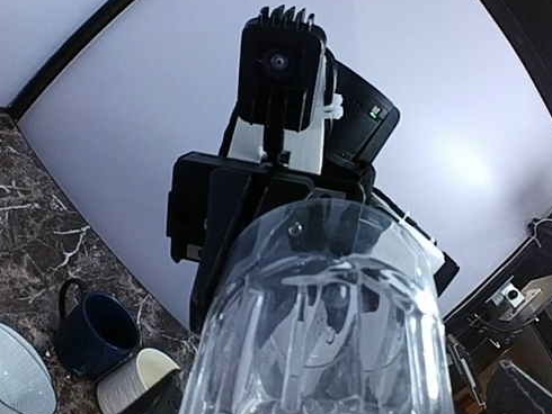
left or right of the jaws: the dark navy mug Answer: left
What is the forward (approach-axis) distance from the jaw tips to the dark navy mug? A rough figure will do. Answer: 190 mm
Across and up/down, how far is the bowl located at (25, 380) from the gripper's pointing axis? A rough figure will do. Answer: left 295 mm, then down 185 mm
